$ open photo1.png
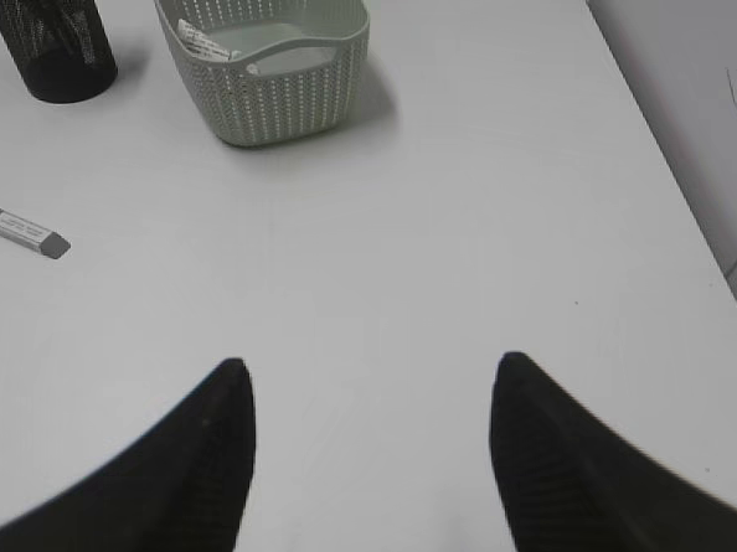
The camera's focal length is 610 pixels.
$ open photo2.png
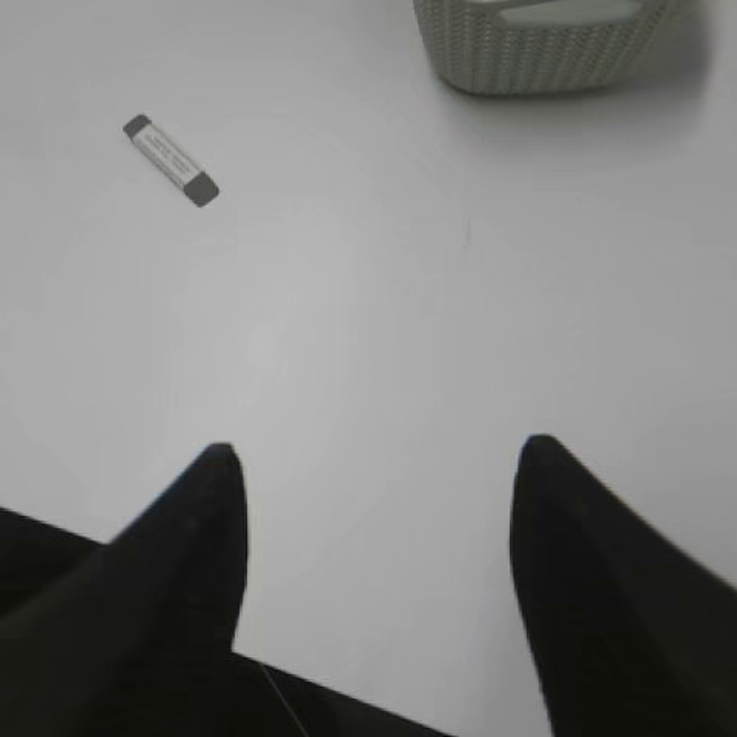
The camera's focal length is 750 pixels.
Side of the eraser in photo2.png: left.
